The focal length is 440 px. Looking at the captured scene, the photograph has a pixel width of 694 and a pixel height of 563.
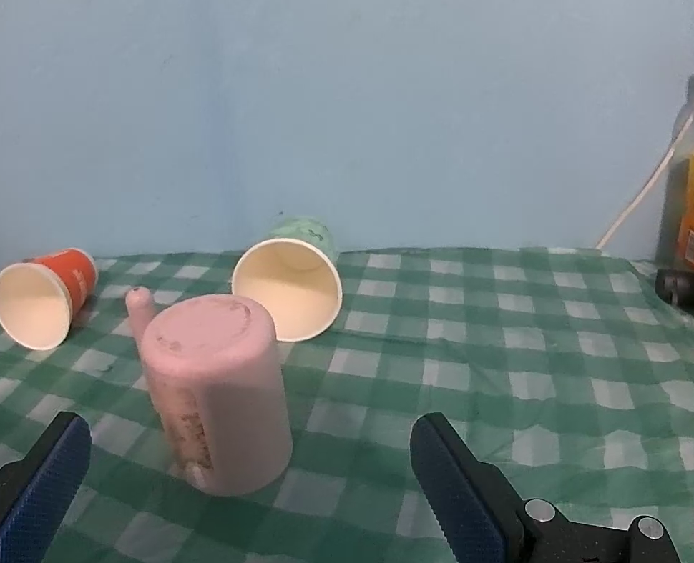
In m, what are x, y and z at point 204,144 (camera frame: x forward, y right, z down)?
(0.461, -0.153, -0.155)

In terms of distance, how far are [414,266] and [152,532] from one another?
35.8 centimetres

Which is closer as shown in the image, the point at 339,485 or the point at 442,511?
the point at 442,511

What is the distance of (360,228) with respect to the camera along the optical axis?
19.56 inches

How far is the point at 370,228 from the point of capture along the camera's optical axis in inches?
19.53

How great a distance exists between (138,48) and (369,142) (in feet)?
0.91

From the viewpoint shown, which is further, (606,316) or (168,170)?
(168,170)

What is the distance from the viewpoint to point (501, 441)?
10.04 inches

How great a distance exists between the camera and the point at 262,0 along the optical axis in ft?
1.25

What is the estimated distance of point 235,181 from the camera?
0.48 m

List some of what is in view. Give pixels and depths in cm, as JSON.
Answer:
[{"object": "orange paper cup", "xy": [45, 299], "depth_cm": 36.4}, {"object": "green paper cup", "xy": [292, 284], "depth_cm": 39.9}, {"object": "pink plastic mug", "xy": [224, 396], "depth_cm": 19.1}, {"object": "green checked tablecloth", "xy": [485, 381], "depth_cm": 30.6}]

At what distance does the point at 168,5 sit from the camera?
0.38 metres

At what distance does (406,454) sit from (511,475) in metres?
0.07

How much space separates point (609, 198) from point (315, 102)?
349mm

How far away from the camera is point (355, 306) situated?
15.85 inches

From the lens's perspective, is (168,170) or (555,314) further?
(168,170)

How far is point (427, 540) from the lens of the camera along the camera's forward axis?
197 millimetres

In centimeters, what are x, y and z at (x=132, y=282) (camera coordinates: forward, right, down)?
(45.8, -24.0, 0.0)
